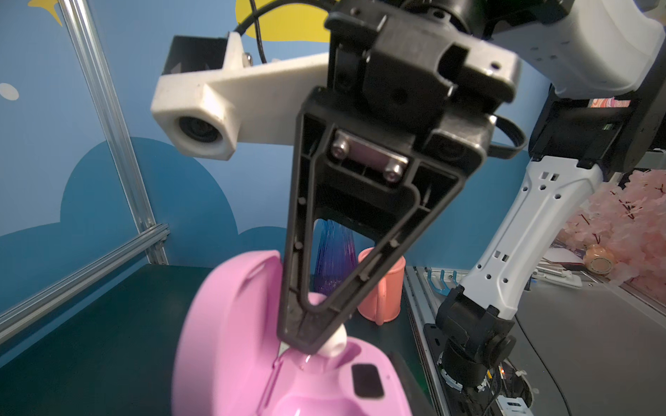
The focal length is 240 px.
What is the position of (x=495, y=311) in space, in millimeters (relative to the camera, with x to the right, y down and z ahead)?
(211, 127, 303)

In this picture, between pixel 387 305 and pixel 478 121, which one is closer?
pixel 478 121

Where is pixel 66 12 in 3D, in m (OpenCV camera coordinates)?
(-0.515, -0.353, 0.488)

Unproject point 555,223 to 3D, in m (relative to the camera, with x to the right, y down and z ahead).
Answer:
(0.267, 0.018, 0.293)

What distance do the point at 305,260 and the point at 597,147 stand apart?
357 millimetres

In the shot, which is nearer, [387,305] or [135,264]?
[387,305]

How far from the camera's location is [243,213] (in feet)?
2.093

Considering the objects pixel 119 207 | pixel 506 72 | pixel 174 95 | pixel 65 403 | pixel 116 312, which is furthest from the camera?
pixel 119 207

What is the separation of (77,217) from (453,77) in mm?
716

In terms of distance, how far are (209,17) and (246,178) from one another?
30.4 cm

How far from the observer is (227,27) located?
1.679ft

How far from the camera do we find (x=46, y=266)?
0.434 m

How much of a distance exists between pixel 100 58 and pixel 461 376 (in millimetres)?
889

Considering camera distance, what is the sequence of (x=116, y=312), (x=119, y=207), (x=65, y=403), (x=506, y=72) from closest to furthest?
(x=506, y=72) → (x=65, y=403) → (x=116, y=312) → (x=119, y=207)

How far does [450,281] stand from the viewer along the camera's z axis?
2.046 feet

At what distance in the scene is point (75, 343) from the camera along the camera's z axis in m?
0.409

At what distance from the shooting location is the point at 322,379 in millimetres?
70

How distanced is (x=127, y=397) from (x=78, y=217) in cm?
37.8

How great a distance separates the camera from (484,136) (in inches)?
3.15

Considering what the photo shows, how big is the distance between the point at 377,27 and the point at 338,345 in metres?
0.096

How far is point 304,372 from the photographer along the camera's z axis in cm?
7.3

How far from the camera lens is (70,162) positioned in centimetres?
48.7

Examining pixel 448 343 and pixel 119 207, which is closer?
pixel 448 343
